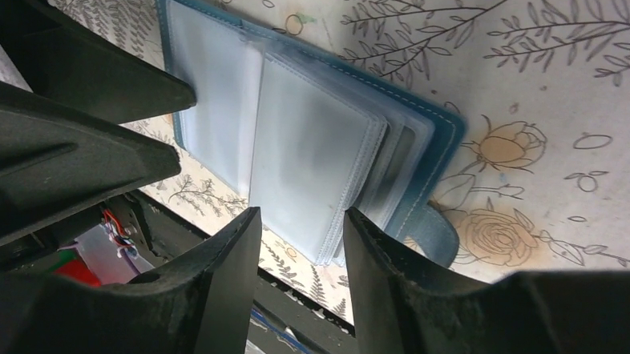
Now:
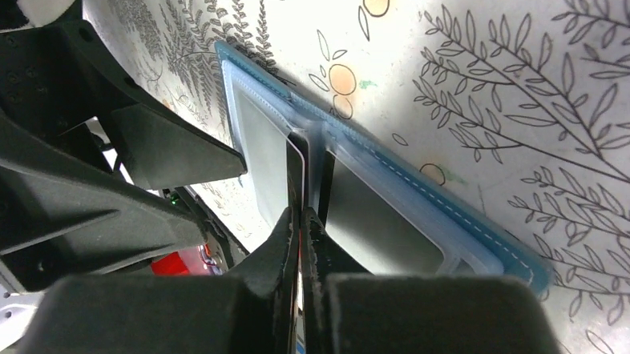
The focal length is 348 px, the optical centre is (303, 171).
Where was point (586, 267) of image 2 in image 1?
[389, 51]
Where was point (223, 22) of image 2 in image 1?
out of view
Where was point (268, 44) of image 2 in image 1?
out of view
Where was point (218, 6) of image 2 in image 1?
out of view
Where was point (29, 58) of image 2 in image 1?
out of view
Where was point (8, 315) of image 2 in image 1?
out of view
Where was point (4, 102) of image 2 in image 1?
out of view
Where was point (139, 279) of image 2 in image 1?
on the gripper
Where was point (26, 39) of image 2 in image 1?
out of view
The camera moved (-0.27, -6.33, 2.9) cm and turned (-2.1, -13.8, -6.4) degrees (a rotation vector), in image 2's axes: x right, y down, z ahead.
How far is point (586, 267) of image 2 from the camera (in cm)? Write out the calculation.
Match in image 1: (389, 51)
Lens distortion: small
With the camera's turn undone = (389, 51) rotated by (2.1, 13.8, 6.4) degrees = (503, 40)
Disparity in y = 40 - 267 = -227 px
Pixels from centre = 40 - 171 = -131 px
Depth = (focal length * move down - pixels from centre * move ahead) / disparity = (348 * (-6.33) - (-131) * 2.9) / (-227) = (-2202.84 - (-379.9)) / (-227) = -1822.94 / (-227) = 8.0 cm
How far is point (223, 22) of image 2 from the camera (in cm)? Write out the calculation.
Match in image 1: out of view, so can't triangulate
Depth ≈ 16.4 cm
